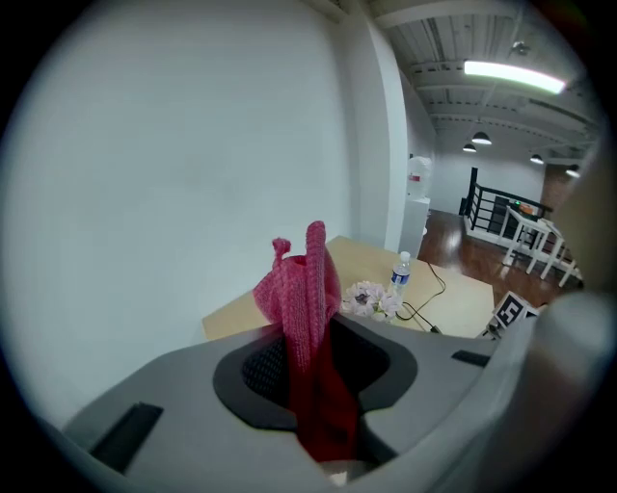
The depth at the cloth near <303, 288> is 88 millimeters.
The depth at the spot at <303, 121> is 639 millimeters.
The depth at the spot at <316, 287> is 89 millimeters.
The depth at the spot at <282, 221> is 740 millimeters.
The depth at the spot at <217, 257> is 559 millimeters.
The depth at the spot at <356, 188> is 1106 millimeters.
